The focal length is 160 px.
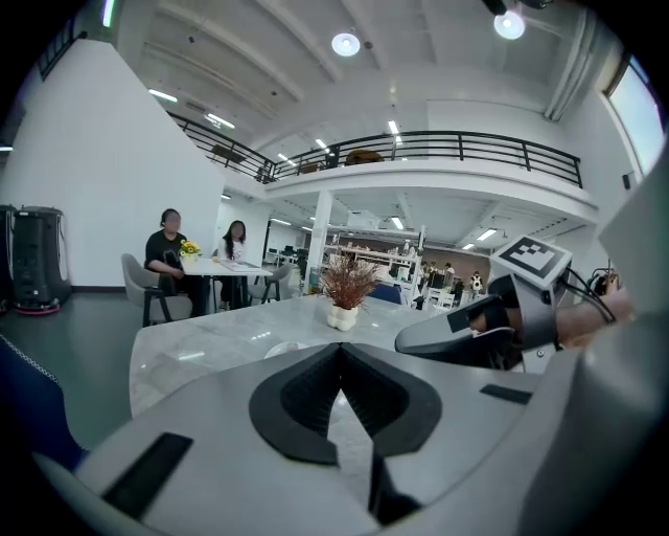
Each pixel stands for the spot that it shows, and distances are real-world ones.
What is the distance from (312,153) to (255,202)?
2765mm

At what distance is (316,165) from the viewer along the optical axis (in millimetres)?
3813

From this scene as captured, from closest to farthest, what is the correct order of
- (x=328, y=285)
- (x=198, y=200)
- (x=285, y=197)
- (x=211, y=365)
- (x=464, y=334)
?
(x=464, y=334) < (x=211, y=365) < (x=328, y=285) < (x=198, y=200) < (x=285, y=197)

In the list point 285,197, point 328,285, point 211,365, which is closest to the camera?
point 211,365

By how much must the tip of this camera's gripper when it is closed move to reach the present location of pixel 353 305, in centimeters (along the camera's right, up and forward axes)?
(4.6, -7.8, 42.3)

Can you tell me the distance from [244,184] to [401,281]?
15.346 feet

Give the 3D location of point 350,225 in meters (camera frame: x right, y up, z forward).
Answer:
(0.238, 0.779, 2.915)

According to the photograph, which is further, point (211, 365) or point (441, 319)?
point (211, 365)

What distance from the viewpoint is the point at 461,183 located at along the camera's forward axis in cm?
191.4

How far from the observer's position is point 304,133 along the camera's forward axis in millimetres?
5065

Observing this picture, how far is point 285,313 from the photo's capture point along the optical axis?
0.595 meters

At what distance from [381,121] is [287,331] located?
242.91 inches

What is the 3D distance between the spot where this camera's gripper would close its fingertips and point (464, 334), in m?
0.097

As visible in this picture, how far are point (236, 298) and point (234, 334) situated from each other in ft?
5.032

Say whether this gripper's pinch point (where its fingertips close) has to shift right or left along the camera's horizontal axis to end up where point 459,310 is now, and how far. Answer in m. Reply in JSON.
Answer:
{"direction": "right", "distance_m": 0.102}

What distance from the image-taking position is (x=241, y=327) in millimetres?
424

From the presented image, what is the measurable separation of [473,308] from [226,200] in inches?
232.87

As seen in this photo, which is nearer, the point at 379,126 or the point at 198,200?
the point at 198,200

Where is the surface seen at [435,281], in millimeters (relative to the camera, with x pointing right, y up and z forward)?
(3110, -450, 4601)

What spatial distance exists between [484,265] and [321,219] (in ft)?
20.424

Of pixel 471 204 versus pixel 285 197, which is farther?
pixel 285 197

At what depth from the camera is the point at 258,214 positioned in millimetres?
5354

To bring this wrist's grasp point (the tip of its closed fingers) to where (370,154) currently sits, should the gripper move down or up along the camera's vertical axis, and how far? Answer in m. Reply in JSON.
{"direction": "up", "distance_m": 2.551}

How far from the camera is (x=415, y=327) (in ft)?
0.473

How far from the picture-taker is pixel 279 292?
1.667m

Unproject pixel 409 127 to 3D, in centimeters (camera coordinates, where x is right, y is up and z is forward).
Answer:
(222.0, 436.6, 374.5)

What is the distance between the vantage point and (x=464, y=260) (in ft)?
17.044
